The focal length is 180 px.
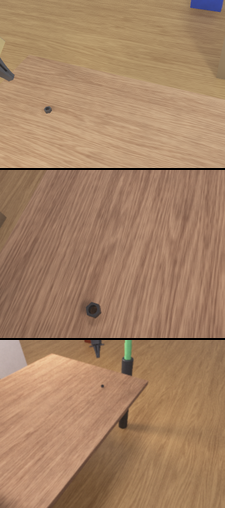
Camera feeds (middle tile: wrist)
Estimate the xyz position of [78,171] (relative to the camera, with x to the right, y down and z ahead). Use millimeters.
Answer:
(-78, -187, 417)

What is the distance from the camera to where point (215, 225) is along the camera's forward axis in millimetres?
294

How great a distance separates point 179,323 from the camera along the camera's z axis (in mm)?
235

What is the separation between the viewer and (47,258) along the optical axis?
0.32 meters

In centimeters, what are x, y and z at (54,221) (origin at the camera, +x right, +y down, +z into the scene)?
(-11.5, -6.3, 35.7)

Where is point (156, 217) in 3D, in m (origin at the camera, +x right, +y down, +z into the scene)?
(0.075, -0.061, 0.320)

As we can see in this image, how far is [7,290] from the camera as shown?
301 millimetres

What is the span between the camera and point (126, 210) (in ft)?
1.11

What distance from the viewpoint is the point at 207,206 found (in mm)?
313

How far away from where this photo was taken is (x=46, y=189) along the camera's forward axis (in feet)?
1.34

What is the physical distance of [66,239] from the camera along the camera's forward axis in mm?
331

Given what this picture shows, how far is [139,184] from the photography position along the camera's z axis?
363 mm
